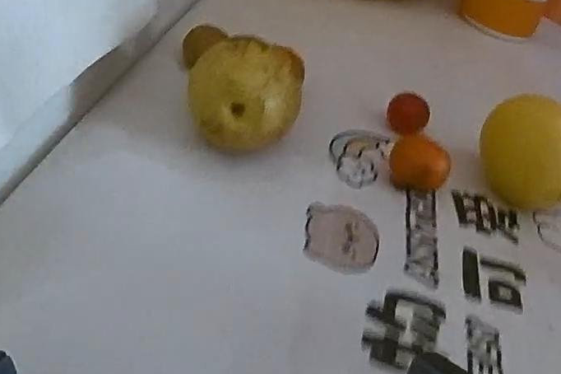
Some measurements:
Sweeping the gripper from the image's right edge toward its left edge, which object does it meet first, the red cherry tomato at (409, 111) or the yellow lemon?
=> the yellow lemon
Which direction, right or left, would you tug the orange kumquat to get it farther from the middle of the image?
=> right
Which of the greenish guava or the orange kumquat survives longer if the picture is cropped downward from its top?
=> the orange kumquat
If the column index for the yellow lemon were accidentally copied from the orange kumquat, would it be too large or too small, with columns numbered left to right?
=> too small
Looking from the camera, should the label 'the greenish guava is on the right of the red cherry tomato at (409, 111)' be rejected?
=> yes
